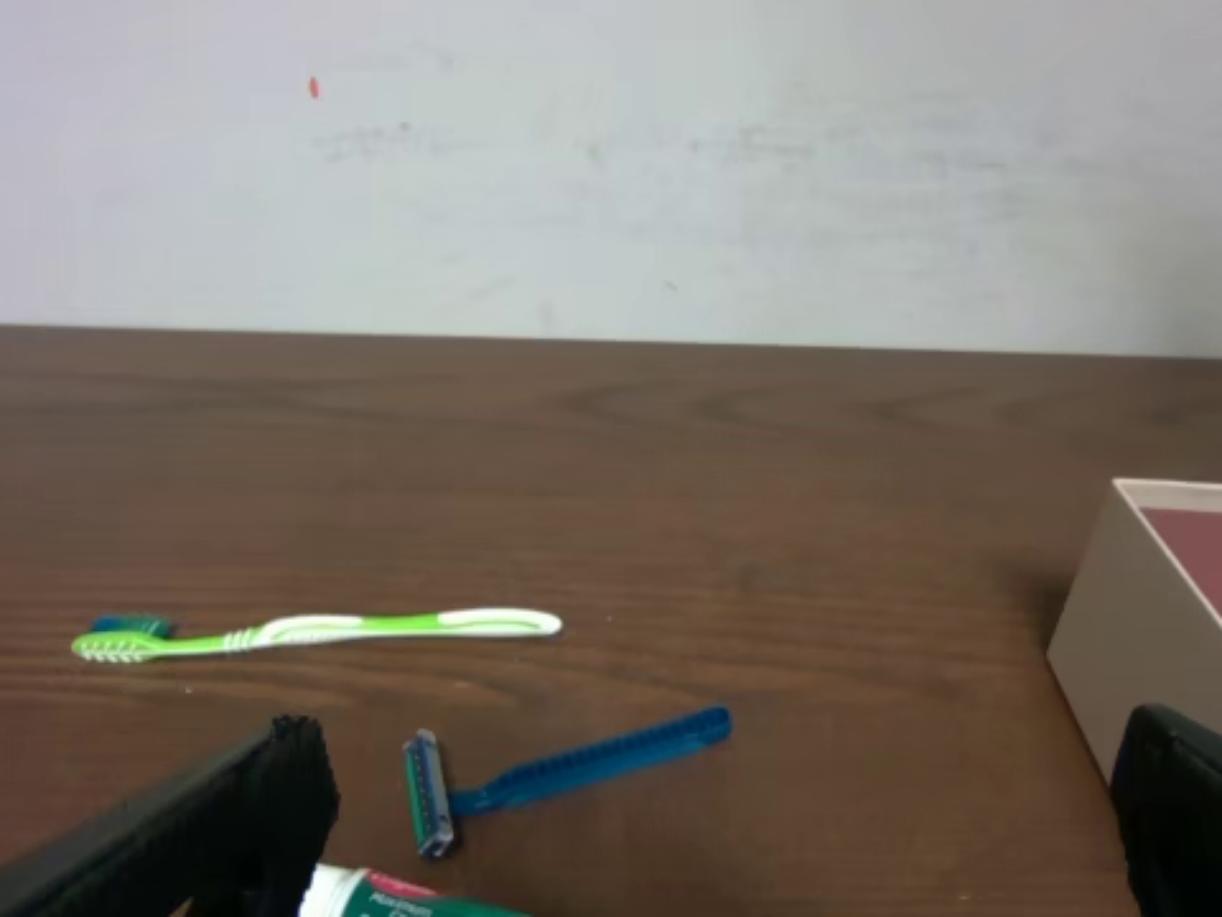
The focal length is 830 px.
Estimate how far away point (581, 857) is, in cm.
26.5
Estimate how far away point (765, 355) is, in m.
0.613
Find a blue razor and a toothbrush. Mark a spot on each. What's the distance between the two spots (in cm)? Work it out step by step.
Blue razor: pixel (553, 775), depth ~ 28.5 cm
Toothbrush: pixel (128, 638), depth ~ 32.9 cm
Difference across the image ~ 18.3 cm
Depth difference = 32.9 - 28.5 = 4.4 cm
Straight-line distance = sqrt(difference across the image**2 + depth difference**2) = sqrt(18.3**2 + 4.4**2) = 18.8 cm
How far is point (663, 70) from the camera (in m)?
0.526
